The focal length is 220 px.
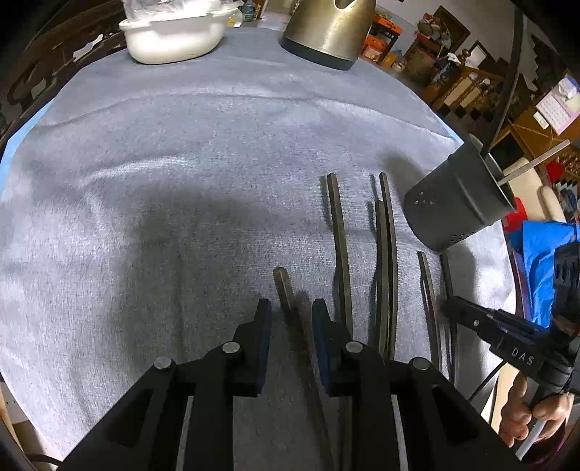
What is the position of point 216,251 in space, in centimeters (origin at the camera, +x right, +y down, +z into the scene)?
(-3.8, 0.1, 11.1)

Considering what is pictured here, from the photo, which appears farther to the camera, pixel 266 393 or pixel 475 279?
pixel 475 279

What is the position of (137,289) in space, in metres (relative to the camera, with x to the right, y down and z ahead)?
(-0.076, 0.020, 0.091)

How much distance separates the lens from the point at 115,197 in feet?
0.328

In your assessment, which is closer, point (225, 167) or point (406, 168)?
point (225, 167)

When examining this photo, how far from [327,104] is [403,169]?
0.340 ft

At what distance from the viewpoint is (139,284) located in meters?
0.092

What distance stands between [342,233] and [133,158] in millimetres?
145

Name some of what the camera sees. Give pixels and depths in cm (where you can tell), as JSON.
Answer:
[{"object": "brass kettle", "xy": [330, 28]}, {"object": "plastic bag", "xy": [163, 8]}, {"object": "grey tablecloth", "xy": [181, 180], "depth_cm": 11.6}]

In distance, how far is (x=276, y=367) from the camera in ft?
0.329

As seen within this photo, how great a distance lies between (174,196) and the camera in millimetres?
112

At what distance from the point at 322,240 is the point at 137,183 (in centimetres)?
11.9

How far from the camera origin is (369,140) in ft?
0.637

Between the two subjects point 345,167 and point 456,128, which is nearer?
point 345,167

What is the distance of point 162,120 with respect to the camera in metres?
0.128

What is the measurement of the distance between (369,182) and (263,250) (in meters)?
0.107

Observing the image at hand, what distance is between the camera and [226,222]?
0.118m

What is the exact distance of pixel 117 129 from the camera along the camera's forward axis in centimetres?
11.3
